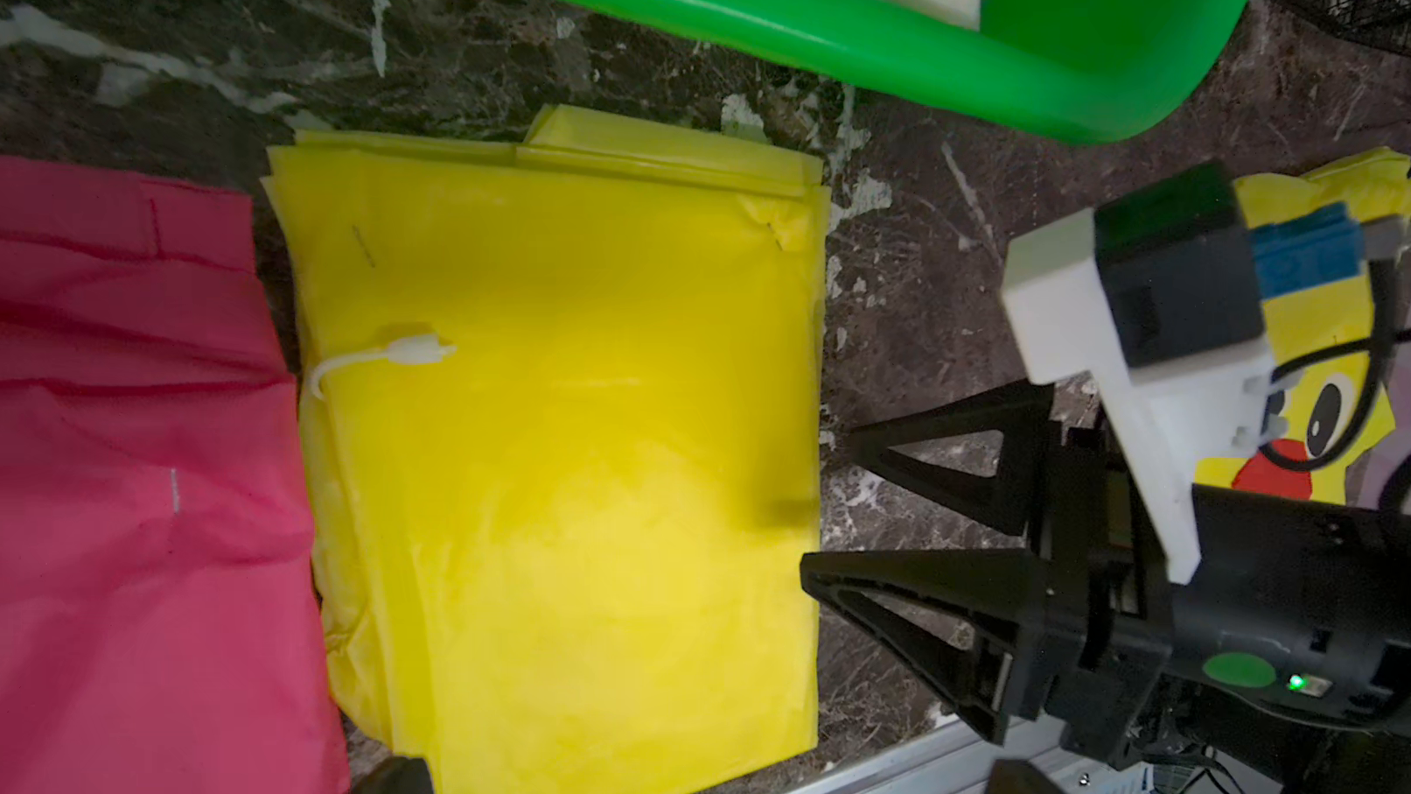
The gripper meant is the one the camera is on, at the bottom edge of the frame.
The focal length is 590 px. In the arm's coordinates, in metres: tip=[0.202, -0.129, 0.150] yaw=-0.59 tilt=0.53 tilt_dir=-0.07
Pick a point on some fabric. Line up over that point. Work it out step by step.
Fabric: pixel (563, 488)
Spot straight below the gripper: (548, 541)
Error right in the picture ~ 0.006 m
Error up in the picture ~ 0.016 m
Picture right, in the arm's axes = (cos(yaw), sin(yaw)) = (cos(-0.59), sin(-0.59)) = (0.831, -0.556)
Picture up, in the arm's axes = (-sin(yaw), cos(yaw)) = (0.556, 0.831)
Move = error right * picture right + error up * picture up = 0.006 * (0.831, -0.556) + 0.016 * (0.556, 0.831) = (0.014, 0.010) m
New position = tip + move = (0.202, -0.129) + (0.014, 0.010) = (0.216, -0.119) m
Distance to move = sqrt(0.014**2 + 0.010**2) = 0.017 m
Lined up already (within 0.02 m)? 0.017 < 0.02, so yes
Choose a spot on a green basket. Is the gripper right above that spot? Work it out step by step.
Green basket: pixel (1106, 10)
Spot straight below the gripper: (548, 541)
Error right in the picture ~ 0.172 m
Error up in the picture ~ 0.158 m
Picture right, in the arm's axes = (cos(yaw), sin(yaw)) = (cos(-0.59), sin(-0.59)) = (0.831, -0.556)
Picture up, in the arm's axes = (-sin(yaw), cos(yaw)) = (0.556, 0.831)
Move = error right * picture right + error up * picture up = 0.172 * (0.831, -0.556) + 0.158 * (0.556, 0.831) = (0.231, 0.036) m
New position = tip + move = (0.202, -0.129) + (0.231, 0.036) = (0.433, -0.093) m
Distance to move = sqrt(0.231**2 + 0.036**2) = 0.234 m
Lined up (within 0.02 m)? 0.234 >= 0.02, so no
